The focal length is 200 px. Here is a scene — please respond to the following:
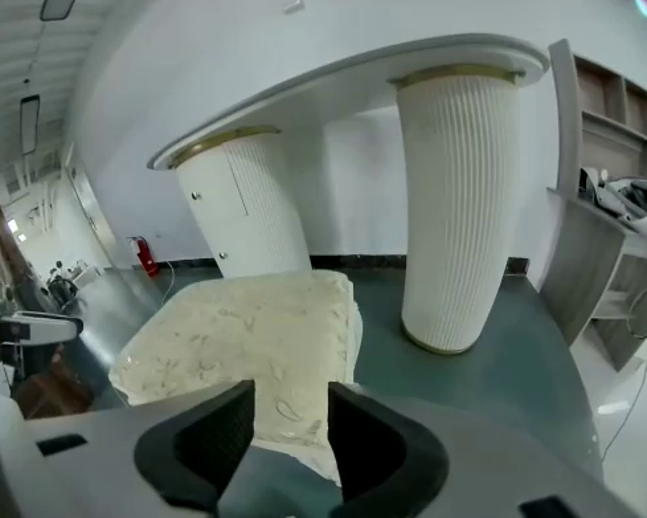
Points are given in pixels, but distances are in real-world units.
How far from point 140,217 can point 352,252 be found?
196.8 cm

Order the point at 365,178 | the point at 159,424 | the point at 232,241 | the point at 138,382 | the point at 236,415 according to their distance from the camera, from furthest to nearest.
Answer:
the point at 365,178 → the point at 232,241 → the point at 138,382 → the point at 236,415 → the point at 159,424

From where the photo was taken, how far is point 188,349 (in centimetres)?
19.5

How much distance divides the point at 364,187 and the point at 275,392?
878 millimetres

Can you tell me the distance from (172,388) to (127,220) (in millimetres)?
2437

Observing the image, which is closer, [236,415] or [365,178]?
[236,415]

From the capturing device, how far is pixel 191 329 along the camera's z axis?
225 millimetres

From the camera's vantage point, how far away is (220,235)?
598 mm

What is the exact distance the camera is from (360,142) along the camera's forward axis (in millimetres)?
788

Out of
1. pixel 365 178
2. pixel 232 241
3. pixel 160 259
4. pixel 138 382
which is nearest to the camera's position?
pixel 138 382

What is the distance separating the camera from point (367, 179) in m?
0.862

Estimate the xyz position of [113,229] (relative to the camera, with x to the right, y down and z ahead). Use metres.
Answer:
(-2.655, -0.462, 1.721)

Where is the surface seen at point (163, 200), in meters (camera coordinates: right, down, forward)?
(-1.237, -0.499, 1.254)

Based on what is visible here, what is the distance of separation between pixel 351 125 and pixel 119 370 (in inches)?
39.58

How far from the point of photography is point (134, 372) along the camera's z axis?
16.1cm

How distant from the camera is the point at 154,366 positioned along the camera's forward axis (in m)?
0.172

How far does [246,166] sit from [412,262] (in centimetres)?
52.6

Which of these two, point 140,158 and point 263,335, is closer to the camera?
point 263,335

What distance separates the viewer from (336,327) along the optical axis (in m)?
0.223

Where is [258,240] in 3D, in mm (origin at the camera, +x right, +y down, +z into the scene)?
(-211, -64, 633)

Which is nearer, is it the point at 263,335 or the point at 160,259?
the point at 263,335

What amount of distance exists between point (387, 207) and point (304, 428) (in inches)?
35.70

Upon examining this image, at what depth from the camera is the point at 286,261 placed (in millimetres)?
719
